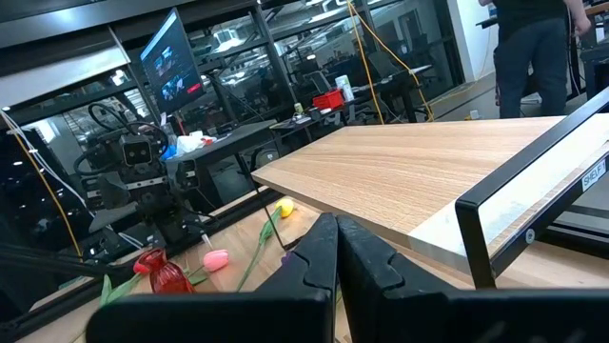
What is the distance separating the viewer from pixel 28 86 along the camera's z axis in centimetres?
287.0

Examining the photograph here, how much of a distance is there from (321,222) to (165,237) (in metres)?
0.684

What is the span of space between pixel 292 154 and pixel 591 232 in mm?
397

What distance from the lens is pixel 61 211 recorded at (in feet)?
9.576

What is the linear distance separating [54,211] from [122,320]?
378.6 cm

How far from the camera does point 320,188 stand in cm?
31.0

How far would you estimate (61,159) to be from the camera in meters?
3.083

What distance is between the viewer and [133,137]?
53.9 cm

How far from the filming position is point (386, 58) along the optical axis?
166.46 inches

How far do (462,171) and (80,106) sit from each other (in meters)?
3.884

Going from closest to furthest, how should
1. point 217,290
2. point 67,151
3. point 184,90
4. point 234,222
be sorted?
point 217,290 < point 234,222 < point 184,90 < point 67,151

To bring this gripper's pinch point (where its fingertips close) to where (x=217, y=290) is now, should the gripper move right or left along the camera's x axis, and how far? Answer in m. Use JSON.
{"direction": "left", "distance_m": 0.161}

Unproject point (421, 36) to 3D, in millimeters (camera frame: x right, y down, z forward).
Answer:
(1776, -2170, 4933)

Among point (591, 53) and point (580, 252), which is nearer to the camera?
point (580, 252)

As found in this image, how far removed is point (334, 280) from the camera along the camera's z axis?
63mm

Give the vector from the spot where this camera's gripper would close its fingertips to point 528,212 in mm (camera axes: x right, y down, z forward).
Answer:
(105, 4, 53)

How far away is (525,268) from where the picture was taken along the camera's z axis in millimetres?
308

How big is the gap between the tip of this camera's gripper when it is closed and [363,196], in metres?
0.148

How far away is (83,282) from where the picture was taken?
2.300ft

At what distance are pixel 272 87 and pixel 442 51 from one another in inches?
117.28

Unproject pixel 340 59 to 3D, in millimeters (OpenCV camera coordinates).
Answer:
(425, -1618, 4448)

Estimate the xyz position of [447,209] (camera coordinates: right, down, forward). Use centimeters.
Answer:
(8.4, 2.3, 18.8)

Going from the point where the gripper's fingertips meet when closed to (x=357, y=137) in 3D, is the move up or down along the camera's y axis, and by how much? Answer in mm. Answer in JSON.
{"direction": "up", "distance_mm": 69}

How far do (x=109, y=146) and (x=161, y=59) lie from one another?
0.969 meters

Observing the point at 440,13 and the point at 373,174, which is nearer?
the point at 373,174

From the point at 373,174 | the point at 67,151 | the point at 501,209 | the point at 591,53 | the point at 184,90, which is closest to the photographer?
the point at 501,209

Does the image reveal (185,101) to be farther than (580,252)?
Yes
